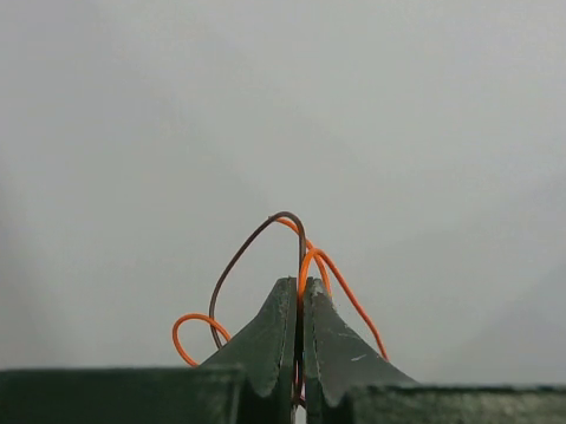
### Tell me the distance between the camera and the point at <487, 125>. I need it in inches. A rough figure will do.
23 inches

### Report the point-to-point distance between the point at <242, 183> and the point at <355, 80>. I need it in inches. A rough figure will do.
7 inches

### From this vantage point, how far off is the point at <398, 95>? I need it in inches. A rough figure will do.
21 inches

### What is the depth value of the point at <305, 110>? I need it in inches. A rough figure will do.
20 inches

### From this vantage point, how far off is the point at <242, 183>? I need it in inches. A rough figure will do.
19 inches

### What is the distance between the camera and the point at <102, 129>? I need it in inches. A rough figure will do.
17 inches

